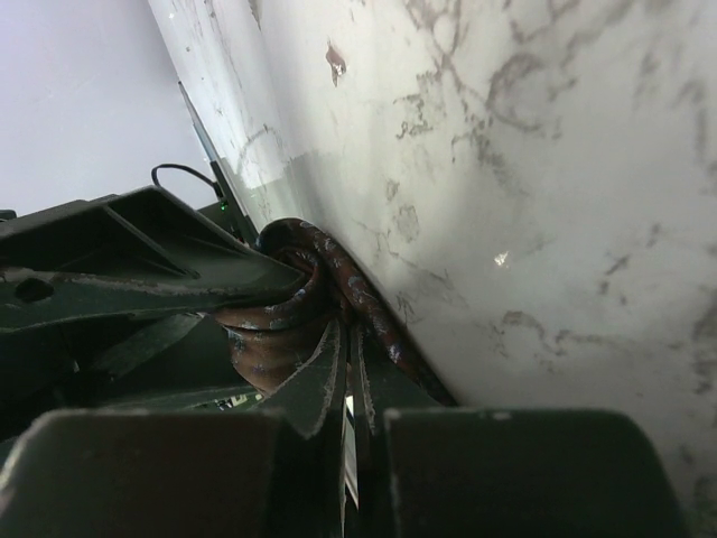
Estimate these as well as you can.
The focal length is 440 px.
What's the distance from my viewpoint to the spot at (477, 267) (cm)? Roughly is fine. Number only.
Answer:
7
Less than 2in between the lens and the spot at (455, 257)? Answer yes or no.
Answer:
no
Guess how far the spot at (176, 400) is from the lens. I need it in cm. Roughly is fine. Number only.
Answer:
16
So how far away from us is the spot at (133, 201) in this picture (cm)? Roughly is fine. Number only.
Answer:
17
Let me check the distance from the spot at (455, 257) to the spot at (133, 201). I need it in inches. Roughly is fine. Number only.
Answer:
6
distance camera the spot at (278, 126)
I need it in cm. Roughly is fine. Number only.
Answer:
16
